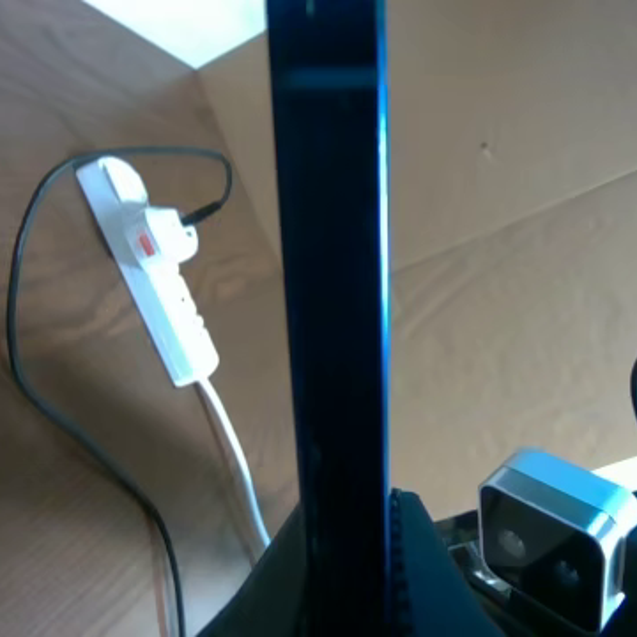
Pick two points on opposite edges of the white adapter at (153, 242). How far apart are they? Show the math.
Real size ≈ 20.6 cm
Edges: (114, 158), (213, 370)
Size in the image = √((213 - 114)² + (370 - 158)²) = 234 px
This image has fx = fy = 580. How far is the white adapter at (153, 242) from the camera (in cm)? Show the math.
Depth = focal length · real size / size in the image = 580 · 20.6 / 234 = 51.1 cm
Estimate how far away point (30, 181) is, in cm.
42.6
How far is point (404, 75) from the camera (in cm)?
86.7
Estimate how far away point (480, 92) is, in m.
0.853
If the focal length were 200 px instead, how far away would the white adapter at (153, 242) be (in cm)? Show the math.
Depth = focal length · real size / size in the image = 200 · 20.6 / 234 = 17.6 cm
